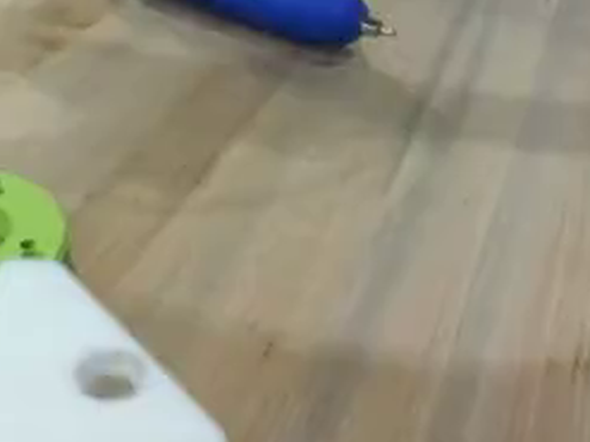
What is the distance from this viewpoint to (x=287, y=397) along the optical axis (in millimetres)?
363

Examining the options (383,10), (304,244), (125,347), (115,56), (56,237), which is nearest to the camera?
(125,347)

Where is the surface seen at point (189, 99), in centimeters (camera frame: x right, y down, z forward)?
(-6.4, -7.4, 52.1)

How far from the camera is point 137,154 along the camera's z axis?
0.47 metres

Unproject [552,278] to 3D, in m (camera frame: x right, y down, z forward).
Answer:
(0.128, 0.028, 0.451)

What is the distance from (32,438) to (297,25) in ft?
1.60

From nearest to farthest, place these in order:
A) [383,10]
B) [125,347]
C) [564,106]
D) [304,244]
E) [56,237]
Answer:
[125,347], [56,237], [304,244], [564,106], [383,10]

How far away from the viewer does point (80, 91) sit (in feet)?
1.67

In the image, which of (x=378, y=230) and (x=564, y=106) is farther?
(x=564, y=106)

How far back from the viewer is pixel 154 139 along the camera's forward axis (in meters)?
0.48

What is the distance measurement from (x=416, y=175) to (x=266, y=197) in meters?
0.09

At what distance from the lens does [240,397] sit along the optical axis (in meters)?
0.36

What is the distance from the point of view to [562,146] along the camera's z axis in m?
0.55

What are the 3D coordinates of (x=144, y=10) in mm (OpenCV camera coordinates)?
(-106, -148, 600)

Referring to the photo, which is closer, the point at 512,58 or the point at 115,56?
the point at 115,56

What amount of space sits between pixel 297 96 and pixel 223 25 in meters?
0.10

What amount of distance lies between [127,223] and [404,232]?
0.14 metres

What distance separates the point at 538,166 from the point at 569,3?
0.857 ft

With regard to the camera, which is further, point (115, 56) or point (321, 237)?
point (115, 56)

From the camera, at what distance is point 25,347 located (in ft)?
0.44

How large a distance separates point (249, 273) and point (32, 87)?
7.62 inches

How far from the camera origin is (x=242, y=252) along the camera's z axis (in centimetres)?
42.5

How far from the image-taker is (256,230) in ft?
1.44
